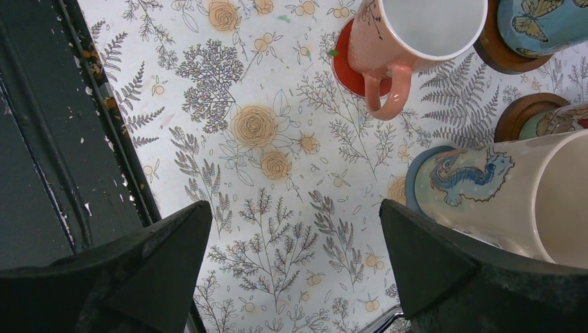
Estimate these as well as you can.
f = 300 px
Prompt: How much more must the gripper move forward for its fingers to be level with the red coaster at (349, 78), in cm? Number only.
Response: 18.0

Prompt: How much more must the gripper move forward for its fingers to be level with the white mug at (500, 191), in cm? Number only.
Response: 3.4

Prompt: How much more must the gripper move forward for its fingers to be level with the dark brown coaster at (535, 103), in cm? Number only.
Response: 18.6

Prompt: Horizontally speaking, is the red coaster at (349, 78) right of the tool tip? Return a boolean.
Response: true

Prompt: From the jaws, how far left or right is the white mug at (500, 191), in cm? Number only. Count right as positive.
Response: 13.6

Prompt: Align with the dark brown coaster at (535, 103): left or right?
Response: right

